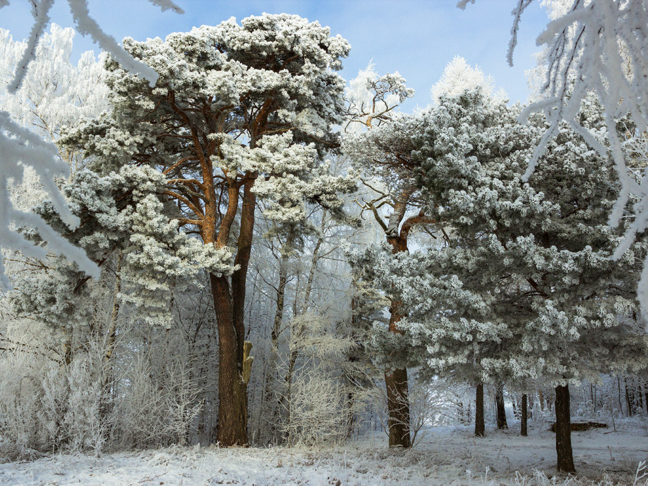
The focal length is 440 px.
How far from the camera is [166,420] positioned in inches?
329

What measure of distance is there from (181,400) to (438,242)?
775 cm

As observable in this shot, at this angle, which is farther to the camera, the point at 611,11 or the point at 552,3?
the point at 552,3

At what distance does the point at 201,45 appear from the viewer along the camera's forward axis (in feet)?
25.2

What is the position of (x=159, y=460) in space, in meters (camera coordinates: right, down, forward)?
(-2.32, 3.06, 6.18)

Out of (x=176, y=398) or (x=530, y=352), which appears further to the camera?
(x=176, y=398)

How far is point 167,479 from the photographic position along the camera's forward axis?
210 inches

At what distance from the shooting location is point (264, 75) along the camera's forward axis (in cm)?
781

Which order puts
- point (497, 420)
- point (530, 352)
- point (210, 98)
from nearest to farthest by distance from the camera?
point (530, 352) → point (210, 98) → point (497, 420)

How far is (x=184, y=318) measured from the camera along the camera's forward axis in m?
13.5

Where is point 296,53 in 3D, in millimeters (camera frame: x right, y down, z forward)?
(-537, -3693, 8621)

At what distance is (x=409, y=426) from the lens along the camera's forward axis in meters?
8.67

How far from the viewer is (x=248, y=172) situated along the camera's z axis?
8.53 m

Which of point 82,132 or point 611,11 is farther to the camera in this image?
point 82,132

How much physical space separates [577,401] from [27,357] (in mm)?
20699

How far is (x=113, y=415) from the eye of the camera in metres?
7.12

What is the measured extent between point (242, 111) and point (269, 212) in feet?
11.8

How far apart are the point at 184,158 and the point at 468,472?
7473mm

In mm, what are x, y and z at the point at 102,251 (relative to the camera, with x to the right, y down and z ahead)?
(-3809, 140, 7497)

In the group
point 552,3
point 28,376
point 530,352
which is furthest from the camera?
point 552,3

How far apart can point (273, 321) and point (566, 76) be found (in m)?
14.4

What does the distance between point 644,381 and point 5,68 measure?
18708 mm

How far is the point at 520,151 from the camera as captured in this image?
6067mm
